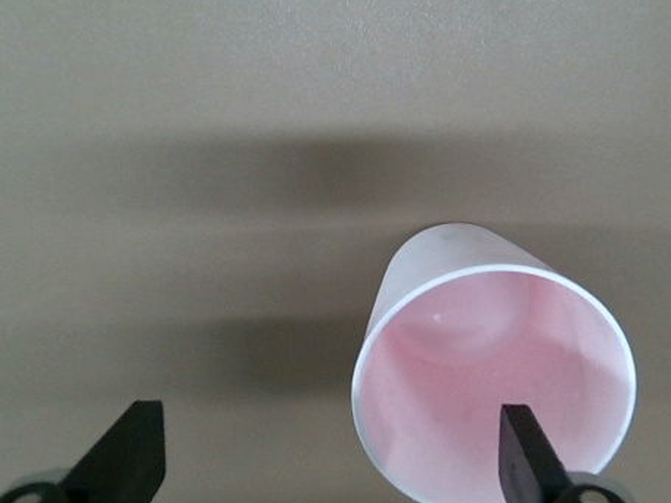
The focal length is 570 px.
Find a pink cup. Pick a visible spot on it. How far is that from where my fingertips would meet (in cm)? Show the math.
Where the fingertips would meet: pixel (334, 417), depth ≈ 16.4 cm
Pink cup: pixel (478, 328), depth ≈ 23.0 cm
Ahead = object depth - fingertip depth = 23.0 - 16.4 = 6.6 cm
Right of the fingertips ≈ 5.4 cm
Down from the fingertips ≈ -1.1 cm
Distance = √(ahead² + right² + down²) = √(6.6² + 5.4² + (-1.1)²) = 8.6 cm
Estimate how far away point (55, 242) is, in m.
0.224
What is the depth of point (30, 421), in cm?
24.1
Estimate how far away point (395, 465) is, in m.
0.158
